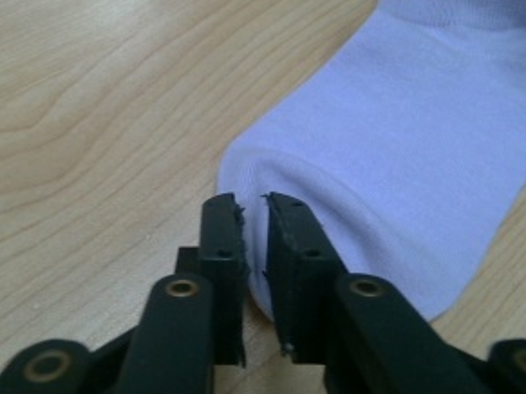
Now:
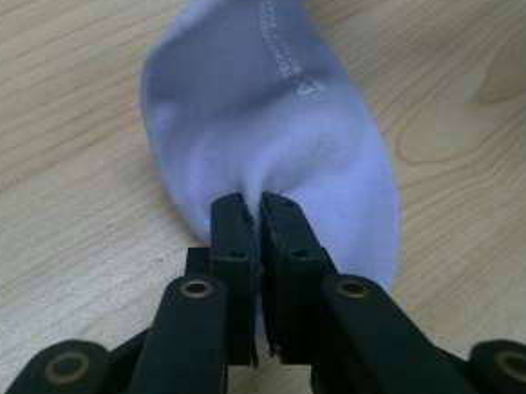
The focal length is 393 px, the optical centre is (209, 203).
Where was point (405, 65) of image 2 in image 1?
out of view
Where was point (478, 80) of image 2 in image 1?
out of view
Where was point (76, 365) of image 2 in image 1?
on the gripper
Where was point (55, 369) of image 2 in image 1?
on the gripper
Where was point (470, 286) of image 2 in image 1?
out of view
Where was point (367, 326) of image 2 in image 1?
on the gripper
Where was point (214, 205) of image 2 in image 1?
on the gripper
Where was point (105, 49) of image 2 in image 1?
out of view
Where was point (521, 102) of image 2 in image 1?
out of view
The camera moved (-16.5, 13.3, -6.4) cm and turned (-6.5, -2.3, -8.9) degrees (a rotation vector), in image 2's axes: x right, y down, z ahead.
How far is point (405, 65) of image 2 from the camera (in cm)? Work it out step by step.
In image 1: out of view, so can't triangulate
Depth by eye ≈ 14.3 cm
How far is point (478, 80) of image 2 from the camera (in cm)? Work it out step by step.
In image 1: out of view, so can't triangulate
Depth by eye ≈ 14.3 cm
